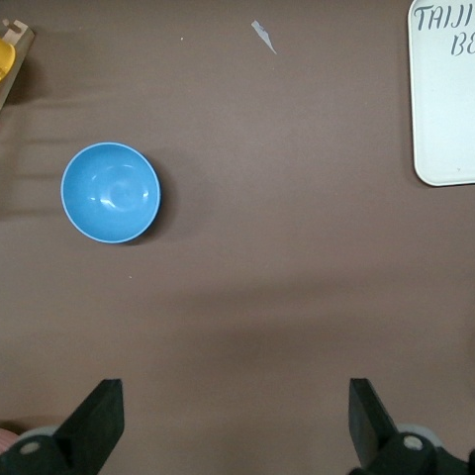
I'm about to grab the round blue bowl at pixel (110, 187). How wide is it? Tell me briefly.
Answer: 12.8 cm wide.
